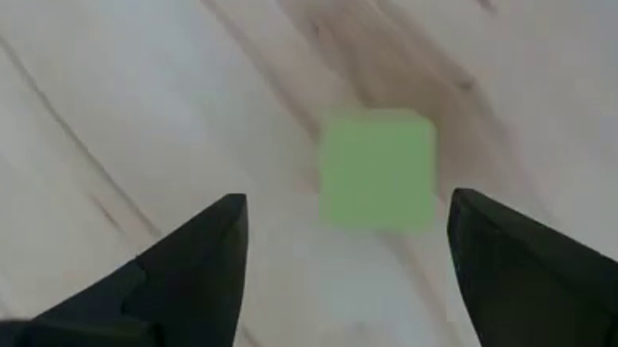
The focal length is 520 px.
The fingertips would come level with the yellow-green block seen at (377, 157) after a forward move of 29 millimetres.
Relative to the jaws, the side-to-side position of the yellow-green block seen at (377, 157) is 9 millimetres right.
